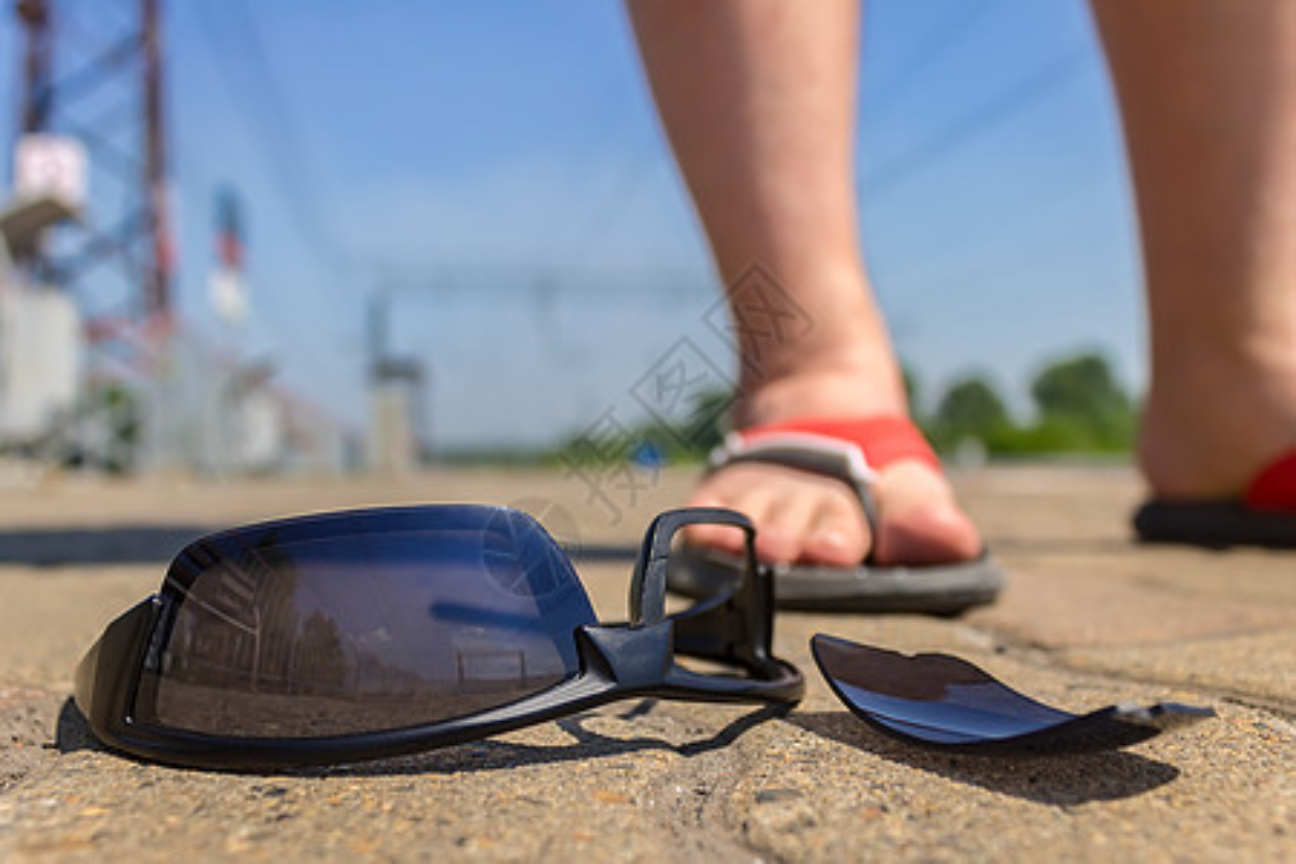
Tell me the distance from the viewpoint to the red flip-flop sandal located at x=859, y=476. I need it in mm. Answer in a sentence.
From the lens, the red flip-flop sandal located at x=859, y=476 is about 500 millimetres away.
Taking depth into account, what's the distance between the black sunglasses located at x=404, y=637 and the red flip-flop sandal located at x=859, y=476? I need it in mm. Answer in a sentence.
The estimated distance from the red flip-flop sandal located at x=859, y=476 to the black sunglasses located at x=404, y=637 is 236 millimetres.
